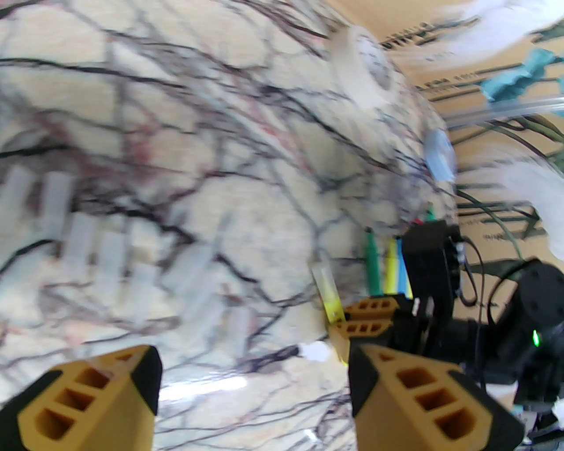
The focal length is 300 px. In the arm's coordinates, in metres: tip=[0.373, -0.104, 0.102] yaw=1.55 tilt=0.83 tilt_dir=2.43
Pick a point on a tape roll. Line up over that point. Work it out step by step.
Tape roll: at (365, 74)
Where the gripper would land: (151, 307)
Gap right in the picture ≈ 0.203 m
Gap up in the picture ≈ 0.229 m
Picture right, in the arm's axes = (cos(yaw), sin(yaw)) = (cos(1.55), sin(1.55)) = (0.021, 1.000)
Picture up, in the arm's axes = (-sin(yaw), cos(yaw)) = (-1.000, 0.021)
Move = gap right · picture right + gap up · picture up = 0.203 · (0.021, 1.000) + 0.229 · (-1.000, 0.021) = (-0.225, 0.208) m
Goal = tip + move = (0.373, -0.104) + (-0.225, 0.208) = (0.148, 0.104) m
Length of the move = √((-0.225)² + 0.208²) = 0.306 m
Already lined up (within 0.02 m)? 0.306 ≥ 0.02, so no
